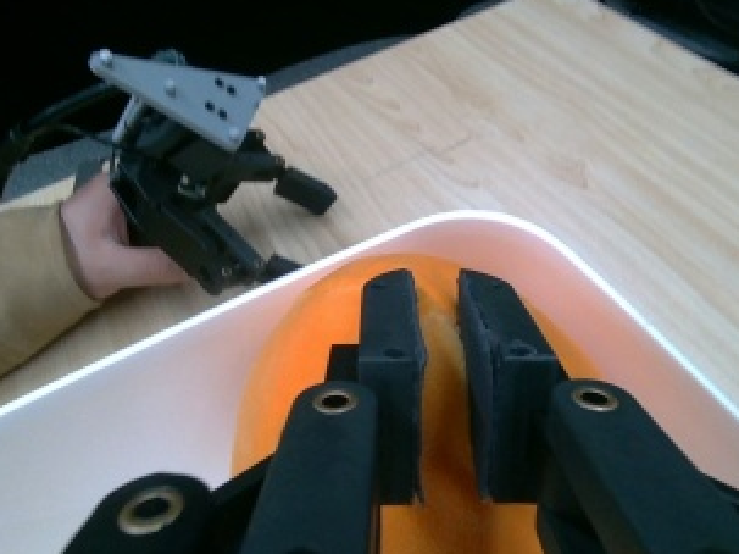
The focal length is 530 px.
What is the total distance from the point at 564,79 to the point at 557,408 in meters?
0.446

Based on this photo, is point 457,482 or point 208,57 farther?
point 208,57

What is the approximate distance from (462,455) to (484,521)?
11mm

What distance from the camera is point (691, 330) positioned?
29.5 centimetres

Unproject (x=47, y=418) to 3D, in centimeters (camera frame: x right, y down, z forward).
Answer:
(-9.5, 4.2, 15.9)

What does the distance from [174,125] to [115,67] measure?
1.48 inches

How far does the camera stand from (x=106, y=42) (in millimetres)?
1281

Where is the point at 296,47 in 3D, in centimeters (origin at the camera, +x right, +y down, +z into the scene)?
(-20.1, -63.7, 147.5)

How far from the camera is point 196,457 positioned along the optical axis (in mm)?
199

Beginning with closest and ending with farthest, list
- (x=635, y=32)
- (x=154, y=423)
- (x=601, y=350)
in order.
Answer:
(x=601, y=350), (x=154, y=423), (x=635, y=32)

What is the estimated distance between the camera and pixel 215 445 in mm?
200

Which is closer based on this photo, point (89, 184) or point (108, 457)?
point (108, 457)

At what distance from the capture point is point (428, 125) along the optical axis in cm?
43.3

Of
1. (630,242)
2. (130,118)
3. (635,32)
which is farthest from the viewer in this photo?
(635,32)

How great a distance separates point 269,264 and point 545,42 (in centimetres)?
34.9

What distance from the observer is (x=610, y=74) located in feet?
1.453

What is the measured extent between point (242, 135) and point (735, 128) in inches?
14.20

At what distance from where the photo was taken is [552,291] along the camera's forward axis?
0.548 feet

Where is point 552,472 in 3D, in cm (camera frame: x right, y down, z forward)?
(2.5, 2.7, 7.2)

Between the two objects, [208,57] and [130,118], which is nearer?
[130,118]

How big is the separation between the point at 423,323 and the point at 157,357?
0.310 feet

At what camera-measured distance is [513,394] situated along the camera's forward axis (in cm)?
7.7

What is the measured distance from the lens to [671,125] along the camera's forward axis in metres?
0.397
